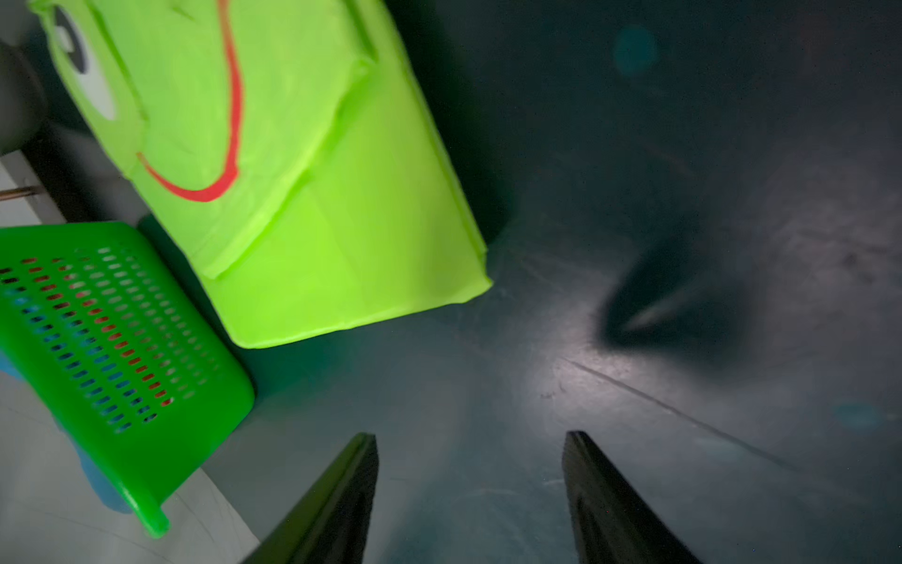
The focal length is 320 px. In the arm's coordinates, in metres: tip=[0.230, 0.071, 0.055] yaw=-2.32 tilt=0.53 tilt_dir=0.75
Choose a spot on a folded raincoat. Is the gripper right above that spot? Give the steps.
Folded raincoat: at (293, 170)
Where the gripper would land: (515, 364)
Gap right in the picture: about -0.088 m
Gap up in the picture: about 0.070 m
Picture right, in the arm's axes = (cos(yaw), sin(yaw)) = (cos(-2.32), sin(-2.32)) = (-0.681, -0.732)
Picture up, in the arm's axes = (-sin(yaw), cos(yaw)) = (0.732, -0.681)
Move = gap right * picture right + gap up * picture up = -0.088 * (-0.681, -0.732) + 0.070 * (0.732, -0.681) = (0.111, 0.017) m
New position = tip + move = (0.230, 0.071) + (0.111, 0.017) = (0.341, 0.088) m
Length of the move = sqrt(0.111^2 + 0.017^2) = 0.112 m
Lined up (within 0.02 m)? 0.112 >= 0.02, so no
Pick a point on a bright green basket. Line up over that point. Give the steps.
Bright green basket: at (97, 341)
Where the gripper would land: (515, 364)
Gap right in the picture: about -0.281 m
Gap up in the picture: about -0.047 m (measured in the arm's xy plane; from this camera angle, the point appears above the landing spot)
Picture right, in the arm's axes = (cos(yaw), sin(yaw)) = (cos(-2.32), sin(-2.32)) = (-0.681, -0.732)
Picture up, in the arm's axes = (-sin(yaw), cos(yaw)) = (0.732, -0.681)
Move = gap right * picture right + gap up * picture up = -0.281 * (-0.681, -0.732) + (-0.047) * (0.732, -0.681) = (0.157, 0.238) m
New position = tip + move = (0.230, 0.071) + (0.157, 0.238) = (0.387, 0.309) m
Length of the move = sqrt(0.157^2 + 0.238^2) = 0.285 m
Already lined up (within 0.02 m)? 0.285 >= 0.02, so no
